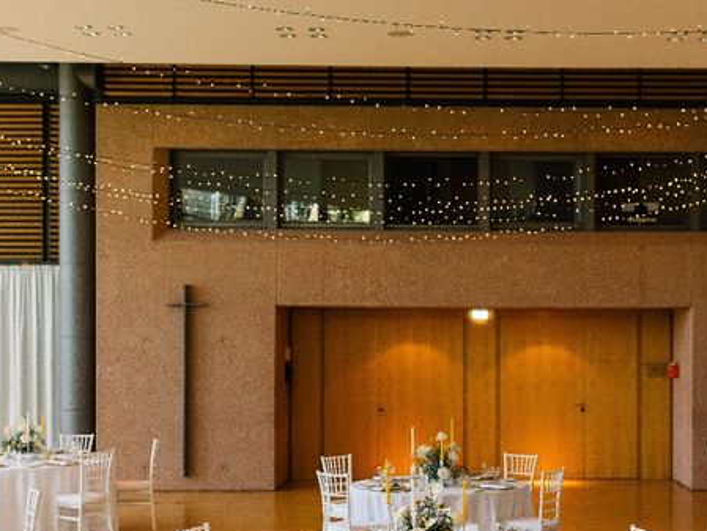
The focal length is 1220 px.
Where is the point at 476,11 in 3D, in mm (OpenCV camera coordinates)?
(1190, -2433, 11887)

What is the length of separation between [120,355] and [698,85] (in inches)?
336

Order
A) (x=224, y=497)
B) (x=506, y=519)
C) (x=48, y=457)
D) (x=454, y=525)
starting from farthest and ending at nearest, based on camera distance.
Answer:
(x=224, y=497)
(x=48, y=457)
(x=506, y=519)
(x=454, y=525)

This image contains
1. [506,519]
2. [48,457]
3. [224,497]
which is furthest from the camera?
[224,497]

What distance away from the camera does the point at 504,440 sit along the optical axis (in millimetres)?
17449

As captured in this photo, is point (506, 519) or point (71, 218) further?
point (71, 218)

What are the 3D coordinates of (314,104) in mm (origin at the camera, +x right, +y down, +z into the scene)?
(-502, -2121, 16568)

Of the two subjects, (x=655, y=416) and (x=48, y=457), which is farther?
(x=655, y=416)

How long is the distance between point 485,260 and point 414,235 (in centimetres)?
101

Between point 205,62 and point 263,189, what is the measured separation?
8.43 feet

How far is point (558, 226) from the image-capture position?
53.9 feet

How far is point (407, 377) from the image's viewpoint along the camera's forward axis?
17.7 m

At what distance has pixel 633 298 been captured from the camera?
53.0 ft

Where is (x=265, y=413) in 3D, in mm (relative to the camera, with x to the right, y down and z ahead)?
(-1168, 1980, 16426)

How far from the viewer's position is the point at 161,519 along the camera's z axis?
14.2 meters

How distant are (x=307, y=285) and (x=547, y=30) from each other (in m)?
5.41

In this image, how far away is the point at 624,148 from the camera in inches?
637

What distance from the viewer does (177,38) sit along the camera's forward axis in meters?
13.5

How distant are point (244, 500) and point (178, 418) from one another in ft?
5.38

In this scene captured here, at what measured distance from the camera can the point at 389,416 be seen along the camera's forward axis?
17.7m

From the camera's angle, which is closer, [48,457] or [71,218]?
[48,457]

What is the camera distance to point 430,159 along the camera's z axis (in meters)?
16.7

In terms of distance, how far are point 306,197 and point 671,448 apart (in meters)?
6.29
